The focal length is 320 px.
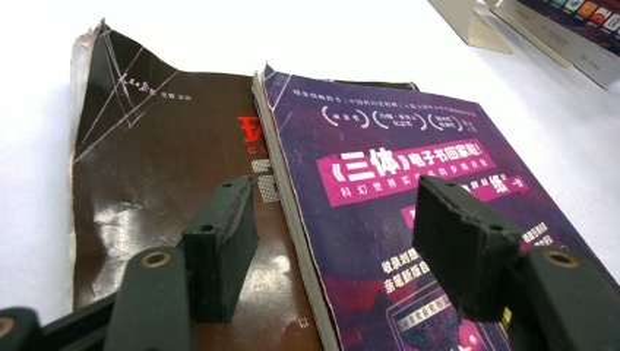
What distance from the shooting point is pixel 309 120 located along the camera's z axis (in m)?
0.159

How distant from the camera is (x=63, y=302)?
9.5 cm

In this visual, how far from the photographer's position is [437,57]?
11.43 inches

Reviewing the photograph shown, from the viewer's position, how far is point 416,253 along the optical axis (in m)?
0.136

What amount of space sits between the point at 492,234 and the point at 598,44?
49.3 cm

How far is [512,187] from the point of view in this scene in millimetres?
195

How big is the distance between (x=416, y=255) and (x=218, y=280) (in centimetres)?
9.5

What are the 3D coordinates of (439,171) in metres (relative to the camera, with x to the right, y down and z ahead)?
(0.071, -0.002, 0.175)

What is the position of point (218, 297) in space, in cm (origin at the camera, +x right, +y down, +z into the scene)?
(-2.0, 2.6, 6.8)

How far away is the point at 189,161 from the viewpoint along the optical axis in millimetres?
131

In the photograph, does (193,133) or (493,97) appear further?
(493,97)

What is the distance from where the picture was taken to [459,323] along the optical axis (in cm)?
12.3

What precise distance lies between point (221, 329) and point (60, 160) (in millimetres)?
88

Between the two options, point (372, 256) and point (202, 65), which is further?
point (202, 65)

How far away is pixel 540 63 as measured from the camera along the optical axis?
38.8 cm

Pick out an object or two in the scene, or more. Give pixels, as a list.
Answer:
- flat purple book (410, 212)

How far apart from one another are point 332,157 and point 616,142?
350 millimetres

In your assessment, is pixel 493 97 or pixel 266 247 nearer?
pixel 266 247
